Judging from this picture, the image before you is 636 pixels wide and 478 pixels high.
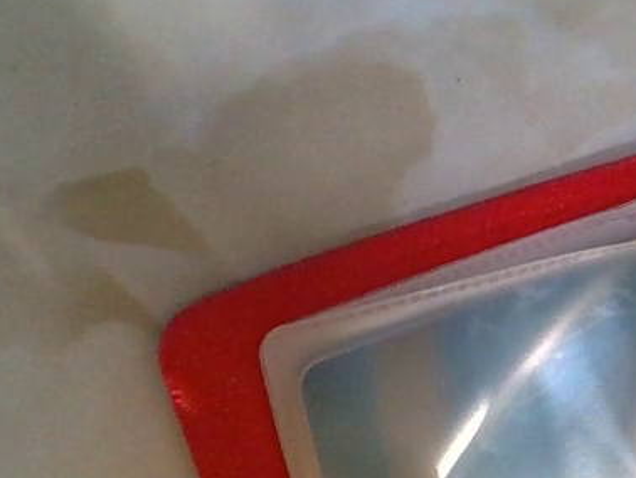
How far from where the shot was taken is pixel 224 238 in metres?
0.07

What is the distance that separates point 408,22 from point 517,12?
13 mm

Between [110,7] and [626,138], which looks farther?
[626,138]

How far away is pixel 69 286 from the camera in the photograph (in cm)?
6.6

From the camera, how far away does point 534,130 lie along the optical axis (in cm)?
7.9

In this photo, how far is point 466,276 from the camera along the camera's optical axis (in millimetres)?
80

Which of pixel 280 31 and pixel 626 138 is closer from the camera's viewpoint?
pixel 280 31

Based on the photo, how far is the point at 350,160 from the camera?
0.07m

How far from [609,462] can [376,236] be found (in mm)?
56

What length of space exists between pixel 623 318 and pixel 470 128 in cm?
3.7

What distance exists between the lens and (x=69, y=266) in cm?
6.5

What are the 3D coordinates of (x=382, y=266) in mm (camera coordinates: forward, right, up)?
(76, 8, -3)

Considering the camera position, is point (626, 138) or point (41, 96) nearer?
point (41, 96)

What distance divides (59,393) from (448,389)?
46 mm

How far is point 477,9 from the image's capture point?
0.07 metres

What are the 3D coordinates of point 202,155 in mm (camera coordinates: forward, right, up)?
(66, -11, 8)

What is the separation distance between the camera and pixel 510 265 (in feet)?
0.27

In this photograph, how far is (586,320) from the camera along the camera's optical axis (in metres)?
0.09

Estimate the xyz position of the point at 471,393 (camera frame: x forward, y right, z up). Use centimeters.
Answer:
(8.6, 2.0, -2.0)

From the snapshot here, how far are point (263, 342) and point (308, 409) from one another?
0.01m
